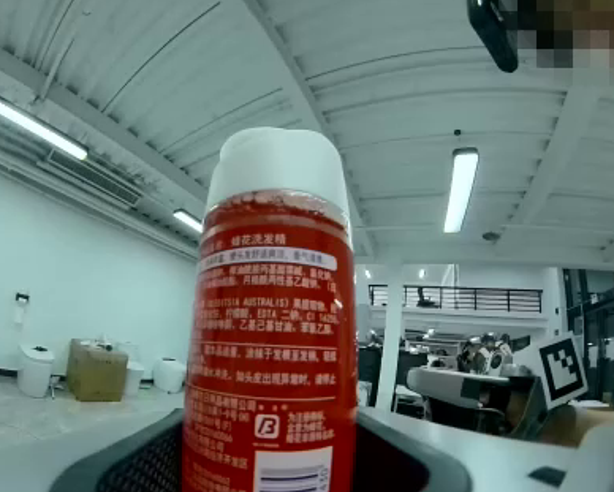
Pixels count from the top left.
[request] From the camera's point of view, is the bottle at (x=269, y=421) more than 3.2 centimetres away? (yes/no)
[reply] Yes.
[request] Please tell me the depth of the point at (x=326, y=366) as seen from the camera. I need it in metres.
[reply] 0.066 metres.
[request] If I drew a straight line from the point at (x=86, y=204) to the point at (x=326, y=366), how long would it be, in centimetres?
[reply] 385.3 centimetres.
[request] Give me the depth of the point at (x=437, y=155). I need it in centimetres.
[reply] 211.2 centimetres.
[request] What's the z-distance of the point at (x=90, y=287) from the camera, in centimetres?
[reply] 259.6 centimetres.
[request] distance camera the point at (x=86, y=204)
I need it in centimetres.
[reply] 244.4 centimetres.
